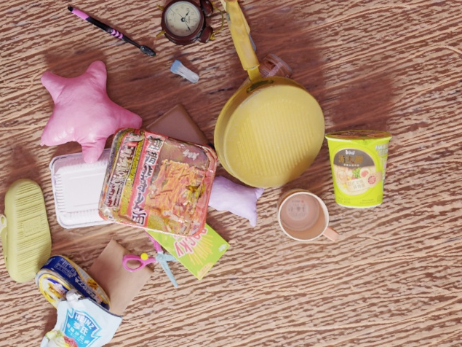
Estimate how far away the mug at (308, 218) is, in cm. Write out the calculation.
Opposite edges: (282, 196), (338, 239)
Real span ≈ 12.3 cm
Span in the image = sqrt((338 - 282)^2 + (239 - 196)^2) = 71 px
Focal length ≈ 670 px
Distance = focal length * real span / span in the image = 670 * 12.3 / 71 = 116.1 cm
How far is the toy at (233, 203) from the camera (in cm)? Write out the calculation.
Opposite edges: (209, 198), (257, 214)
Real span ≈ 9.1 cm
Span in the image = sqrt((257 - 209)^2 + (214 - 198)^2) = 51 px
Distance = focal length * real span / span in the image = 670 * 9.1 / 51 = 119.5 cm
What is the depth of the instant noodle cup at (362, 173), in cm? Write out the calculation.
Opposite edges: (358, 130), (358, 208)
Real span ≈ 13.5 cm
Span in the image = 208 - 130 = 78 px
Distance = focal length * real span / span in the image = 670 * 13.5 / 78 = 116.0 cm
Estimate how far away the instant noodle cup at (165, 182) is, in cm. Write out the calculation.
Opposite edges: (105, 171), (210, 194)
Real span ≈ 18.5 cm
Span in the image = sqrt((210 - 105)^2 + (194 - 171)^2) = 107 px
Distance = focal length * real span / span in the image = 670 * 18.5 / 107 = 115.8 cm
